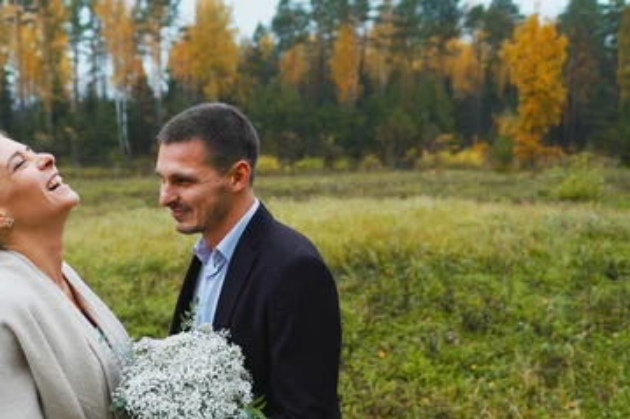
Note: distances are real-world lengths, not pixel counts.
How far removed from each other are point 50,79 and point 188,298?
45474mm

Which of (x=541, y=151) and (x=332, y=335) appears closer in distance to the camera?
(x=332, y=335)

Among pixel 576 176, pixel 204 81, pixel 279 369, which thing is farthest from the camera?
pixel 204 81

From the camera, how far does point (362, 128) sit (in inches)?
1520

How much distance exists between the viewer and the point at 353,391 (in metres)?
5.78

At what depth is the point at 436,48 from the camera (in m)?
55.8

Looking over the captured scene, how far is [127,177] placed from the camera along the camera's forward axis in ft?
110

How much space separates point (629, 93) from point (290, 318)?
48101mm

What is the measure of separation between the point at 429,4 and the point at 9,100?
117 ft

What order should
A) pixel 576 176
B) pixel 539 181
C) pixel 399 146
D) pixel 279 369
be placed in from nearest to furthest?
pixel 279 369
pixel 576 176
pixel 539 181
pixel 399 146

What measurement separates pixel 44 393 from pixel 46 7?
4633 centimetres

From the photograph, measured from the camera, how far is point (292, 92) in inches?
1608

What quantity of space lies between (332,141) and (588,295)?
32.2 metres

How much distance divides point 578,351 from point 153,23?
39913mm

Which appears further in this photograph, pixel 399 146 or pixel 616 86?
pixel 616 86

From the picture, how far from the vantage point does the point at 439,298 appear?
791cm

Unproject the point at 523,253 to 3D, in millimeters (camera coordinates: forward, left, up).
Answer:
(9699, -3170, -673)

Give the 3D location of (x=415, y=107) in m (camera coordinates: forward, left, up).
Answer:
(42.52, -6.75, 7.00)

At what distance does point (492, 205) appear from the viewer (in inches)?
589

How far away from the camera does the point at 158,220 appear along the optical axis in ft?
49.3

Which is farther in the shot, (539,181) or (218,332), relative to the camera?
(539,181)

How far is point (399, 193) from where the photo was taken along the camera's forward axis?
2019 centimetres

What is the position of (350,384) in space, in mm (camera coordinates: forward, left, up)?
(5935, -327, -1705)
